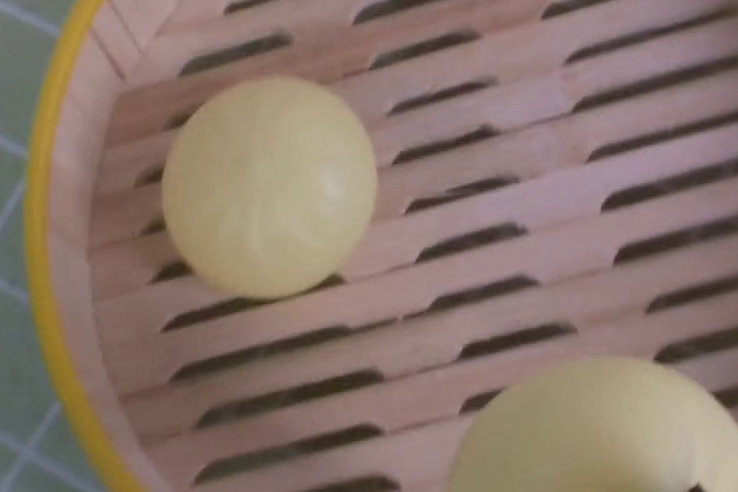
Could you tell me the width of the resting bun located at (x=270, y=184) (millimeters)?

57

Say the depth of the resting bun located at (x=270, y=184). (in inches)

8.8

